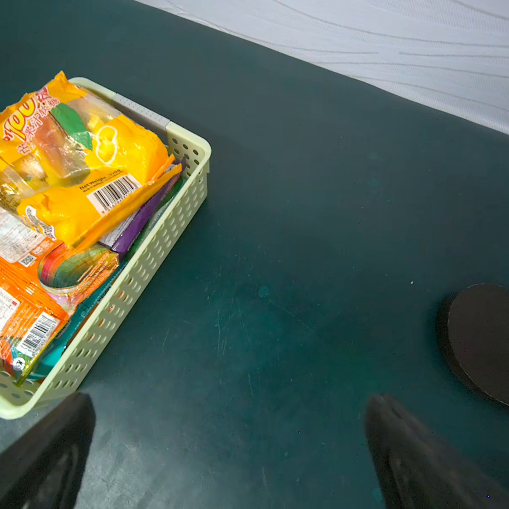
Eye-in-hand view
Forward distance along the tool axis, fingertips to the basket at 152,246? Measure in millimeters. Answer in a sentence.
The basket at 152,246 lies ahead of the gripper tips, along the gripper axis, by 205 millimeters.
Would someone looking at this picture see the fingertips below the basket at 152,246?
Yes.
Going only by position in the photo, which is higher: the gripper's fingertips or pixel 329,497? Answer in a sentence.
The gripper's fingertips are higher in the photo.
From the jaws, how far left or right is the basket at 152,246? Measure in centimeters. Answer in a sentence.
The lateral move that lines the hand up with the basket at 152,246 is 7.7 centimeters left.
